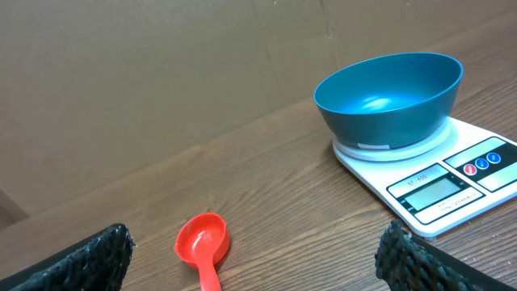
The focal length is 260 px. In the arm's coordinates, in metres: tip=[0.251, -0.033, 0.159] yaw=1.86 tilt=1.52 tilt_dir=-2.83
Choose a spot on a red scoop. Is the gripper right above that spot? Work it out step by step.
Red scoop: pixel (202, 246)
Going straight down, the gripper lands: below the picture
Gap right in the picture ≈ -0.129 m
Gap up in the picture ≈ 0.153 m
Picture right, in the arm's axes = (cos(yaw), sin(yaw)) = (cos(1.86), sin(1.86)) = (-0.285, 0.958)
Picture up, in the arm's axes = (-sin(yaw), cos(yaw)) = (-0.958, -0.285)
Move = gap right * picture right + gap up * picture up = -0.129 * (-0.285, 0.958) + 0.153 * (-0.958, -0.285) = (-0.110, -0.167) m
New position = tip + move = (0.251, -0.033) + (-0.110, -0.167) = (0.141, -0.200) m
Length of the move = sqrt((-0.110)^2 + (-0.167)^2) = 0.200 m
Lined up (within 0.02 m)? 0.200 >= 0.02, so no
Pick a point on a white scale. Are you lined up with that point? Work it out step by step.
White scale: pixel (440, 179)
Going straight down, the gripper lands: below the picture
Gap right in the picture ≈ 0.149 m
Gap up in the picture ≈ 0.154 m
Picture right, in the arm's axes = (cos(yaw), sin(yaw)) = (cos(1.86), sin(1.86)) = (-0.285, 0.958)
Picture up, in the arm's axes = (-sin(yaw), cos(yaw)) = (-0.958, -0.285)
Move = gap right * picture right + gap up * picture up = 0.149 * (-0.285, 0.958) + 0.154 * (-0.958, -0.285) = (-0.190, 0.099) m
New position = tip + move = (0.251, -0.033) + (-0.190, 0.099) = (0.061, 0.066) m
Length of the move = sqrt((-0.190)^2 + 0.099^2) = 0.214 m
Lined up (within 0.02 m)? 0.214 >= 0.02, so no
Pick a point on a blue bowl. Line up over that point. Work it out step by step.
Blue bowl: pixel (384, 99)
Going straight down, the gripper lands: below the picture
Gap right in the picture ≈ 0.157 m
Gap up in the picture ≈ 0.308 m
Picture right, in the arm's axes = (cos(yaw), sin(yaw)) = (cos(1.86), sin(1.86)) = (-0.285, 0.958)
Picture up, in the arm's axes = (-sin(yaw), cos(yaw)) = (-0.958, -0.285)
Move = gap right * picture right + gap up * picture up = 0.157 * (-0.285, 0.958) + 0.308 * (-0.958, -0.285) = (-0.340, 0.063) m
New position = tip + move = (0.251, -0.033) + (-0.340, 0.063) = (-0.089, 0.030) m
Length of the move = sqrt((-0.340)^2 + 0.063^2) = 0.346 m
Lined up already (within 0.02 m)? 0.346 >= 0.02, so no
